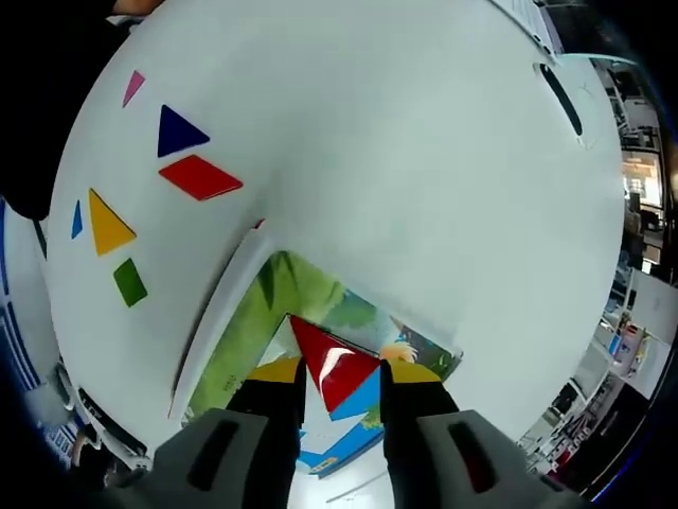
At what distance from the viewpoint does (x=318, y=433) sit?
137 millimetres

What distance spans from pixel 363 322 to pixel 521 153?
0.204 metres

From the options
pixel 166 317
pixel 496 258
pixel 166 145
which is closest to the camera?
pixel 166 145

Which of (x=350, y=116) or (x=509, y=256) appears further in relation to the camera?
(x=509, y=256)

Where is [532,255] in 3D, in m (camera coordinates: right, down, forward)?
(0.191, -0.001, 0.165)

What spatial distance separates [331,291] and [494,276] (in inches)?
5.57

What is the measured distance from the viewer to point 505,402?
22.7 centimetres

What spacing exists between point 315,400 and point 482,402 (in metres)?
0.240

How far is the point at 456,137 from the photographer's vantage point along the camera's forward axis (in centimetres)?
12.9

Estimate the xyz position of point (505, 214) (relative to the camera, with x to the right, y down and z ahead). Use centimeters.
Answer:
(13.7, -3.4, 14.9)

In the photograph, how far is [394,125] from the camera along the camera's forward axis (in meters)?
0.122

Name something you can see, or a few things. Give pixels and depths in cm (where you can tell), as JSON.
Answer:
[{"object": "pattern sheet", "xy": [254, 318], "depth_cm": 11.2}, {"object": "white worktop", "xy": [424, 159], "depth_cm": 13.0}, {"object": "large triangle", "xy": [331, 366], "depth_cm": 12.3}, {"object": "dark blue triangle", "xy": [177, 132], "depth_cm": 10.0}, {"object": "yellow triangle", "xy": [107, 224]}, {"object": "green square", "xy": [129, 282]}]

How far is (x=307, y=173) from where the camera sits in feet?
0.398

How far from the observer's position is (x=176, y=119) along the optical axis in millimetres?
98

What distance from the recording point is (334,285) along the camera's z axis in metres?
0.117

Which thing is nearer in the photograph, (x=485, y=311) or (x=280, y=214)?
(x=280, y=214)

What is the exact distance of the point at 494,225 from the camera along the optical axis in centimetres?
14.8

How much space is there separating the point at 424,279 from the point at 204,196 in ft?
0.501
